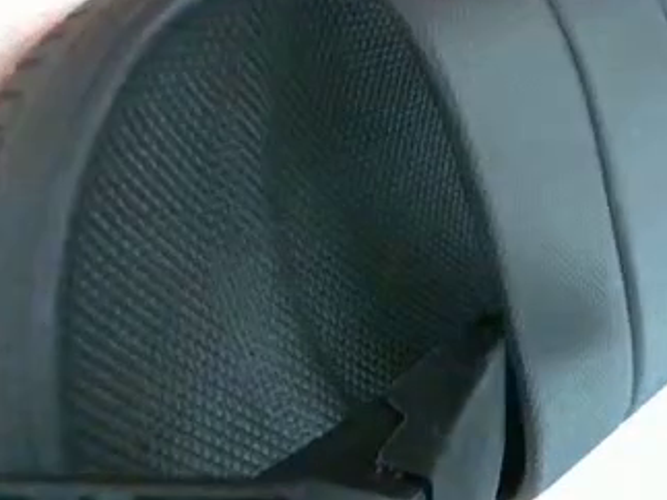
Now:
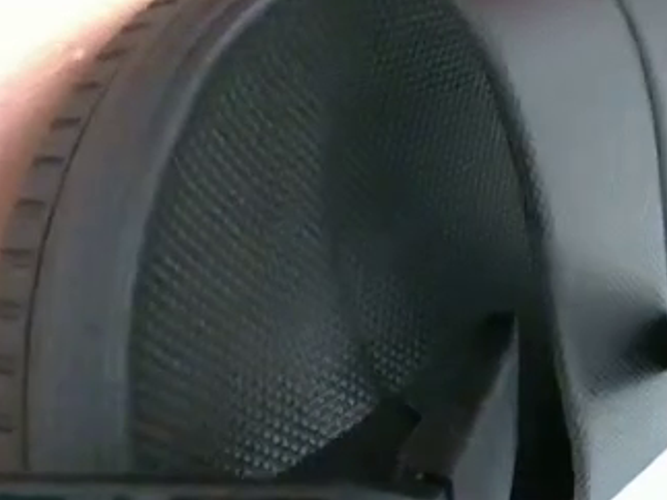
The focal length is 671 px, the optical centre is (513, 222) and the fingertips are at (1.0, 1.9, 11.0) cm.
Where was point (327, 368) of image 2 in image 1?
[279, 366]
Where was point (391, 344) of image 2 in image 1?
[340, 345]
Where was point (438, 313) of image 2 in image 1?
[393, 311]
